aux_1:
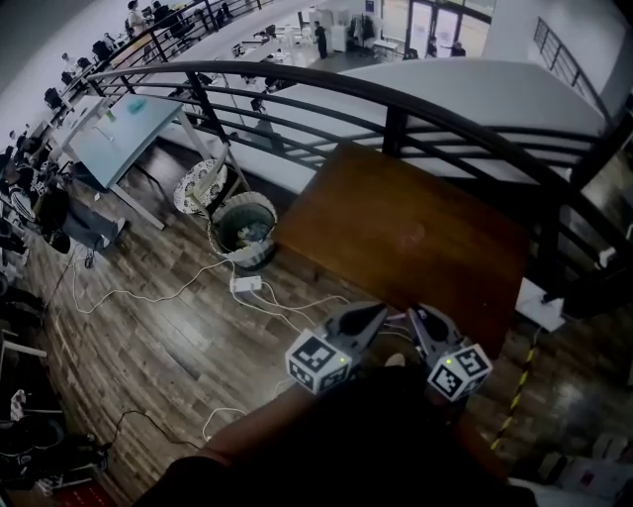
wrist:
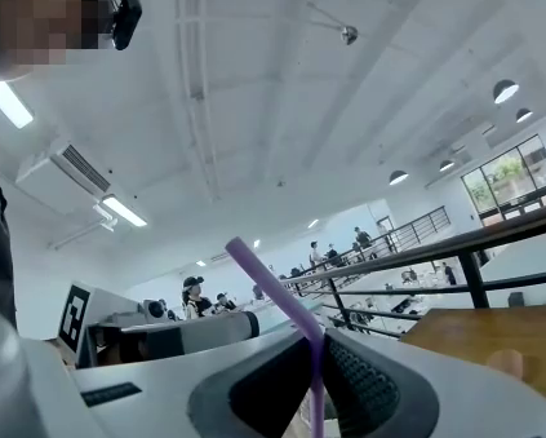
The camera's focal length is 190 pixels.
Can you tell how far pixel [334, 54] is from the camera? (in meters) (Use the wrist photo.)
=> 2.37
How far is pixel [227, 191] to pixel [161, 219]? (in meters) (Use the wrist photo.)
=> 1.76
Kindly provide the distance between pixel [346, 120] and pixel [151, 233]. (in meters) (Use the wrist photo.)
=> 5.27
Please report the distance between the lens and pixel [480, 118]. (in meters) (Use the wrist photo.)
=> 3.20
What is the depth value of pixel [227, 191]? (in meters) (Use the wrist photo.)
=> 5.00
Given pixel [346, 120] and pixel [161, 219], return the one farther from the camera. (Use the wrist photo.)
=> pixel [161, 219]
